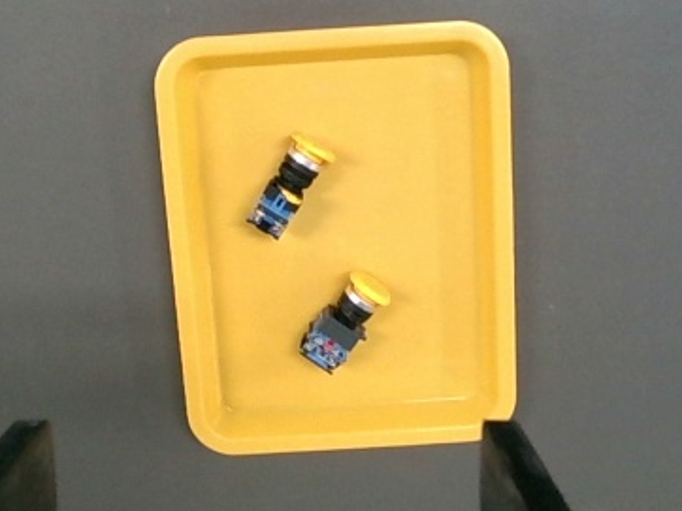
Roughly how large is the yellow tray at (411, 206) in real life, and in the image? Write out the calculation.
Actual size ≈ 33.1 cm
Edges: (328, 31), (353, 445)
Apparent size = sqrt((353 - 328)^2 + (445 - 31)^2) = 415 px
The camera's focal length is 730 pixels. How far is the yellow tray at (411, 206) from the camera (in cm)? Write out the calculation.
Depth = focal length * actual size / apparent size = 730 * 33.1 / 415 = 58.2 cm
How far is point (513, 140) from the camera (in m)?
0.578
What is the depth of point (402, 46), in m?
0.551
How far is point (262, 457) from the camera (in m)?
0.623
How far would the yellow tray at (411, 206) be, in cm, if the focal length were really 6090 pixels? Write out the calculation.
Depth = focal length * actual size / apparent size = 6090 * 33.1 / 415 = 485.7 cm
